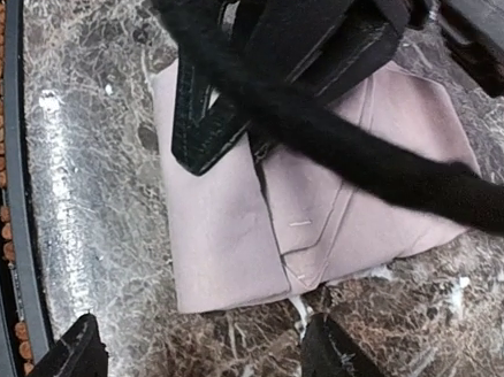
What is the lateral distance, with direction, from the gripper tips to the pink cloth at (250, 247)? right by 0.015 m
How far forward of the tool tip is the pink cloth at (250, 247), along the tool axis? approx. 0.037 m
